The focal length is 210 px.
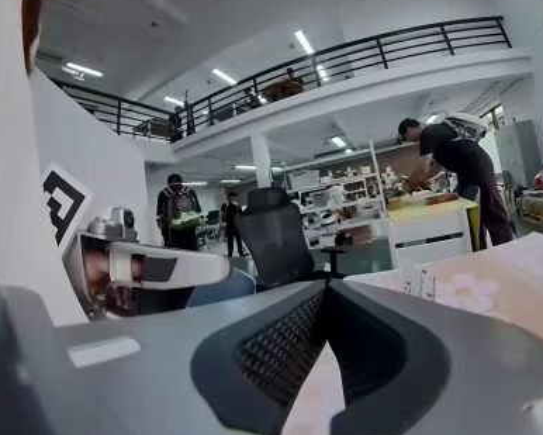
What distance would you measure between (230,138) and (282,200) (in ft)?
10.635

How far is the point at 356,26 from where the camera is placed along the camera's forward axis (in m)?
2.994

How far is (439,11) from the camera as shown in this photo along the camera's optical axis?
6.689ft

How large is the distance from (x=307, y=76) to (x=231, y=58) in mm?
3539

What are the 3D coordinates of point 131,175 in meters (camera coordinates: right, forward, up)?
(-1.959, 2.810, 0.506)

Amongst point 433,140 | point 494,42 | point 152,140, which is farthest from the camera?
point 152,140

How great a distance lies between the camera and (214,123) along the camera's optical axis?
16.241 feet

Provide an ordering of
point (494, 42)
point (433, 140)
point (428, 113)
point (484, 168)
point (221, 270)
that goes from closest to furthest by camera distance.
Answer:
point (221, 270)
point (484, 168)
point (433, 140)
point (494, 42)
point (428, 113)

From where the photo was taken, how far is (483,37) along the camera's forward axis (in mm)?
1736

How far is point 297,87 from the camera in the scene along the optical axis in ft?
13.075

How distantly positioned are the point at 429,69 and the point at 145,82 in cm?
765.9

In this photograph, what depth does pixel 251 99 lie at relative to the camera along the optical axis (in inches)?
173.82

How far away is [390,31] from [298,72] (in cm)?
210.5

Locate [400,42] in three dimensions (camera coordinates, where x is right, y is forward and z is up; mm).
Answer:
(2211, 2570, 3195)

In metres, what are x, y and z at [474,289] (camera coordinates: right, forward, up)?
(0.455, 0.351, -0.196)

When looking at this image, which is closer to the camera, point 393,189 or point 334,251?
point 334,251

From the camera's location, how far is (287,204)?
1.656 metres

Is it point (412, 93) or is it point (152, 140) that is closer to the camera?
point (412, 93)

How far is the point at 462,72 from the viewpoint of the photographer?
2018mm

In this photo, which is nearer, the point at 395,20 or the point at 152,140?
the point at 395,20

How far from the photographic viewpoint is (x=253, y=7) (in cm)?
371.9

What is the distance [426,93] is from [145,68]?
774.1cm

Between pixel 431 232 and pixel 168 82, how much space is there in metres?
7.330
